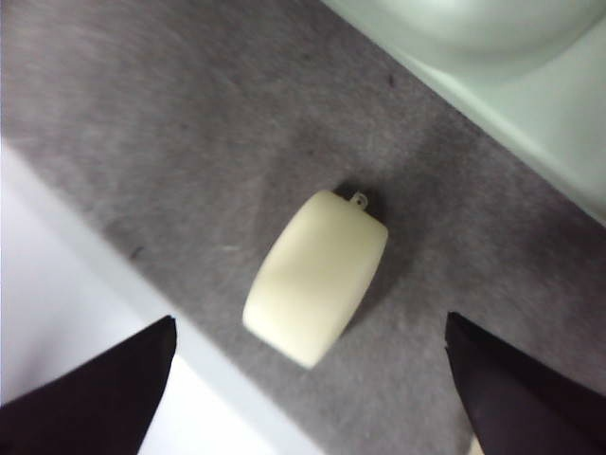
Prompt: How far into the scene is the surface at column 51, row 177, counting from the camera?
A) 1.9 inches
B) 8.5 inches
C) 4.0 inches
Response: B) 8.5 inches

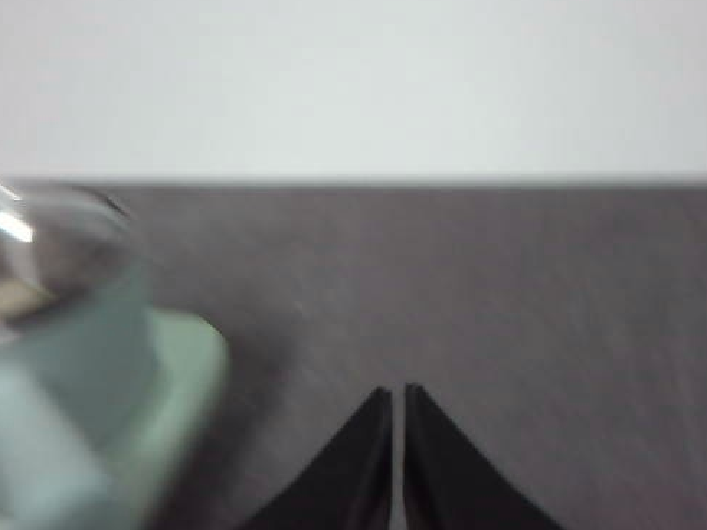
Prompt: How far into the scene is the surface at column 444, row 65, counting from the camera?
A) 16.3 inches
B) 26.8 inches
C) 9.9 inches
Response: B) 26.8 inches

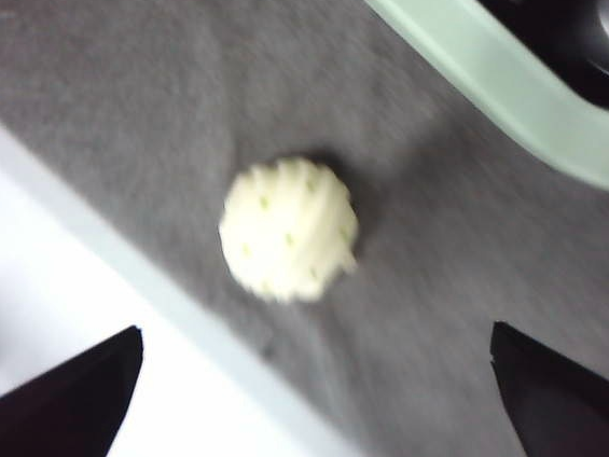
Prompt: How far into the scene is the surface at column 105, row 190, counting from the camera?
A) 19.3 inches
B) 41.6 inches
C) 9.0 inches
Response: C) 9.0 inches

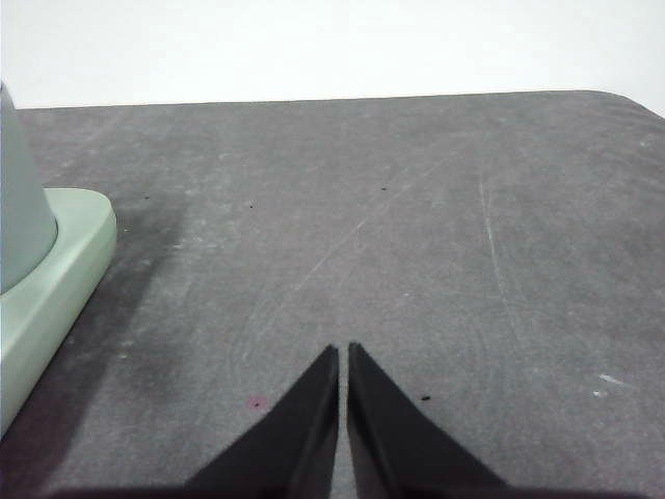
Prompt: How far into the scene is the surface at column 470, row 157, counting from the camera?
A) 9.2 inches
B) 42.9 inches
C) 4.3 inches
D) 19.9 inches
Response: D) 19.9 inches

